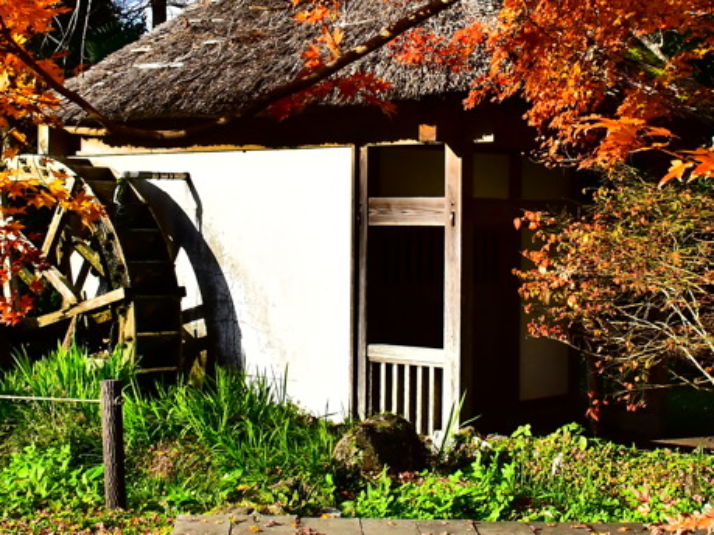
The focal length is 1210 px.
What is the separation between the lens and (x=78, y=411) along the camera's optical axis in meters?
9.24

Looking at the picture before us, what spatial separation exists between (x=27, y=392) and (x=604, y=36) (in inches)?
233

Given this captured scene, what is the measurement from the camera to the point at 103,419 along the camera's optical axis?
300 inches

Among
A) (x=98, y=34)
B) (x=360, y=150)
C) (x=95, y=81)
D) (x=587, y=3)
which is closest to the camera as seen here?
(x=587, y=3)

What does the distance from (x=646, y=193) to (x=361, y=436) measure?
2448mm

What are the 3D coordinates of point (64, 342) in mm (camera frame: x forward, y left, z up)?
(10975, 2594, -658)

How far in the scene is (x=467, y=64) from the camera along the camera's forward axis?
28.4ft

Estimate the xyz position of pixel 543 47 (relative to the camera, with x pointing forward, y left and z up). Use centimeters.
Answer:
(669, -105, 124)

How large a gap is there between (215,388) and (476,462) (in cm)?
278

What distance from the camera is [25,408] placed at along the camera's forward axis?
378 inches

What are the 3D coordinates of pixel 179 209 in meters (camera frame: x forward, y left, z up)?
(11.50, 1.67, 0.56)

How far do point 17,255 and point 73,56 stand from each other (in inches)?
322

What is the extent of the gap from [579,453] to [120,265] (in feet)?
14.7

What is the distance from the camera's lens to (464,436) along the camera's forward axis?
29.4ft

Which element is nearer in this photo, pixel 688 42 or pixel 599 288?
pixel 599 288

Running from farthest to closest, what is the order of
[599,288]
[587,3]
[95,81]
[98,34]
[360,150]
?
1. [98,34]
2. [95,81]
3. [360,150]
4. [599,288]
5. [587,3]

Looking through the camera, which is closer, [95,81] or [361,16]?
[361,16]

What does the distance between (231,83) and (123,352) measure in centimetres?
247

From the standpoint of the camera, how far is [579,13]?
630 cm

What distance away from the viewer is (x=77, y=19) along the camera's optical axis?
18076 millimetres

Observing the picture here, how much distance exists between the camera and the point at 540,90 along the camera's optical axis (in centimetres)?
723

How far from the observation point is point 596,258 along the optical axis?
7.90 meters
